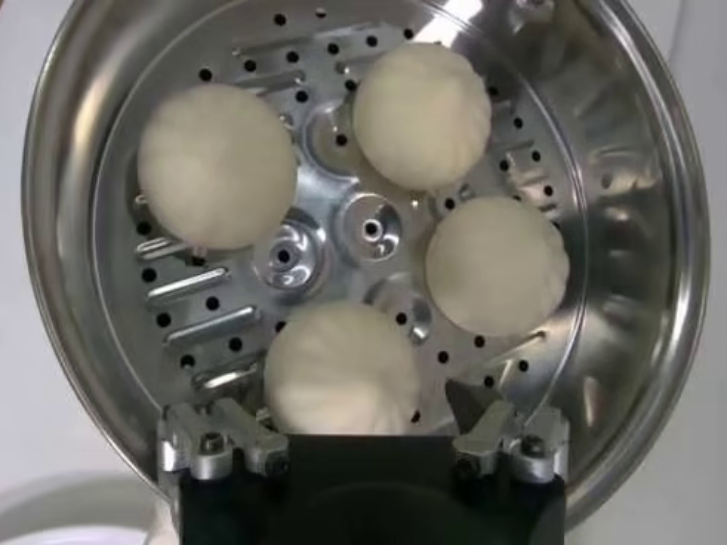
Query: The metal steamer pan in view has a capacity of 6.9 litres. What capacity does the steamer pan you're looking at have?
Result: 6.9 litres.
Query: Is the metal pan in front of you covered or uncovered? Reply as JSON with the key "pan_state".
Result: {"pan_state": "uncovered"}
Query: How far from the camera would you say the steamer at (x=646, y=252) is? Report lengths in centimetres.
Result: 27.3 centimetres
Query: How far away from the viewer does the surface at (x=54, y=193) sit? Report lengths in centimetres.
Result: 16.9 centimetres
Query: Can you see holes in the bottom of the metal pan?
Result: Yes, many small ones.
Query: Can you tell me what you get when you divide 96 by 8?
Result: Dividing 96 by 8 gives 12.
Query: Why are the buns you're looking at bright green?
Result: They aren't green; they're a pale off-white.
